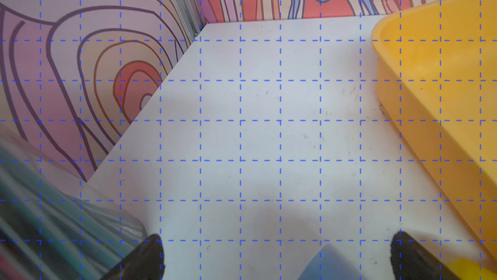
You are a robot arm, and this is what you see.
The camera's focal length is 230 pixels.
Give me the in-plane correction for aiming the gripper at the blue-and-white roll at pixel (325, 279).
right 0.028 metres, down 0.044 metres
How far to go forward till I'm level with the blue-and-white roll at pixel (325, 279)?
0.014 metres
